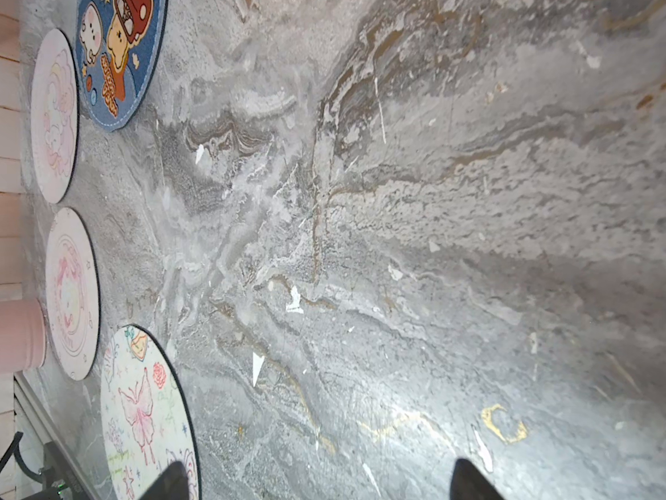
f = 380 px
How much distance lies between the spot at (356,390) and the spot at (274,100), point to point in centimetres? No need to be exact.

14 centimetres.

Check: the spot at (438,148) nearer than 9 centimetres to camera? Yes or no?

No.

Depth of the spot at (356,390) from the viewer in centimetres? No need to be exact.

17 centimetres.

From where this photo was taken, how far away is the spot at (376,356) in centimetres? No need to be exact.

17 centimetres.

Need depth of the spot at (571,305) from the camera. In centimetres, please. No need to be exact.

12 centimetres.

From the camera, how far is the spot at (274,100) in centimetres? No need to be exact.

21 centimetres.

